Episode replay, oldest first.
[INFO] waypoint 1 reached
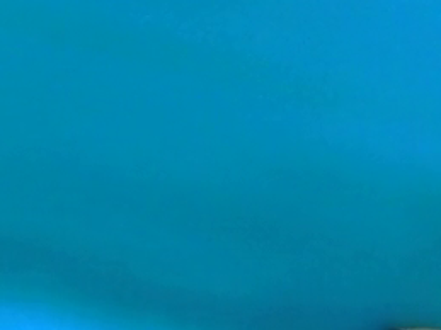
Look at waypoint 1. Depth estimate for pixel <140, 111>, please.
Approx. 8.4 cm
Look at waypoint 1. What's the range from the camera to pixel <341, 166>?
Approx. 9.0 cm
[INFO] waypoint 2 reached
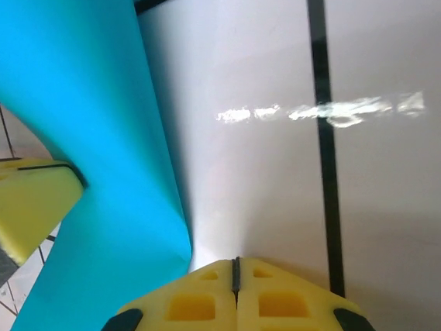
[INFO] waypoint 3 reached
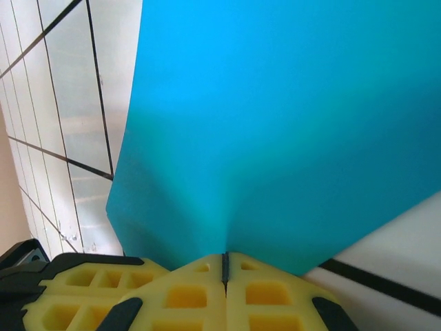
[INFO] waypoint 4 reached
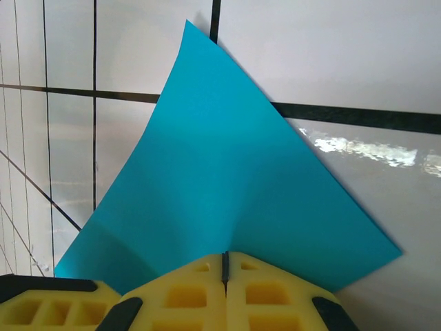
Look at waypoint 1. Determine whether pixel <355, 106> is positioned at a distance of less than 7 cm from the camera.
Nope
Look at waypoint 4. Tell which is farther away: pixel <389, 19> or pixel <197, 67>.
Pixel <197, 67>
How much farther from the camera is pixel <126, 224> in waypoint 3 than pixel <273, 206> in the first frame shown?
6.8 cm
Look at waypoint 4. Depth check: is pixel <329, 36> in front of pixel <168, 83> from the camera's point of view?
Yep
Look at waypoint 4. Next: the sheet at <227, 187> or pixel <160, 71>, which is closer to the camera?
The sheet at <227, 187>
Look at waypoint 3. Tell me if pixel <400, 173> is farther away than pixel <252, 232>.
Nope
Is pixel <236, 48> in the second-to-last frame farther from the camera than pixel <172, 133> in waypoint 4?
Nope
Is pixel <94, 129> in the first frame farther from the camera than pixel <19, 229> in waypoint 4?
Nope
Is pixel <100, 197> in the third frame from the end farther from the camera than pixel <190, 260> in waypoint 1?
Yep
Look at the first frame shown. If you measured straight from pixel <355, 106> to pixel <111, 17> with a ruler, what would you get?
Approx. 3.3 cm
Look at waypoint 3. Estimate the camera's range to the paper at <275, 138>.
Approx. 7.0 cm
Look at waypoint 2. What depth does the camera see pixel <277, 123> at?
Approx. 8.0 cm
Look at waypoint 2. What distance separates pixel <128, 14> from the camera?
Approx. 9.0 cm
